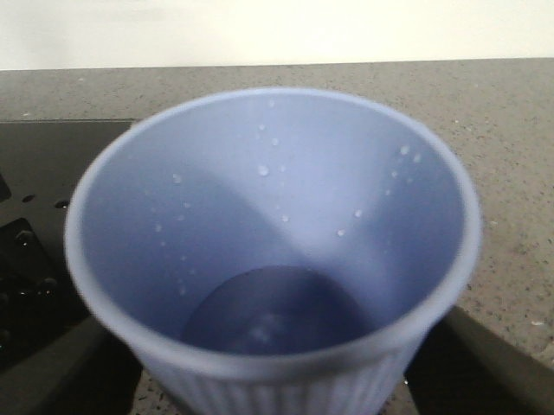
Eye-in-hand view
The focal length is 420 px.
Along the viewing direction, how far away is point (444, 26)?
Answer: 0.345 meters
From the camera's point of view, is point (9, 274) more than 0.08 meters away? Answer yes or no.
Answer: yes
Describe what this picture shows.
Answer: A light blue ribbed cup with water droplets inside is seen up close above a speckled counter, with dark gripper parts at the lower edges and a dark panel on the left.
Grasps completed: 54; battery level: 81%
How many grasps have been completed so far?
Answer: 54 grasps have been completed.
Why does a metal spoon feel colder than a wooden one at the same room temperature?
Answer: Metal conducts heat away from your hand faster than wood does.
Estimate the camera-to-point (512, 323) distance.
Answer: 0.178 meters
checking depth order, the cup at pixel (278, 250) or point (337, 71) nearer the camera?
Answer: the cup at pixel (278, 250)
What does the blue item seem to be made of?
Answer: Plastic, by the look of it
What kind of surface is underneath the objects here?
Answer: A speckled grey-brown countertop
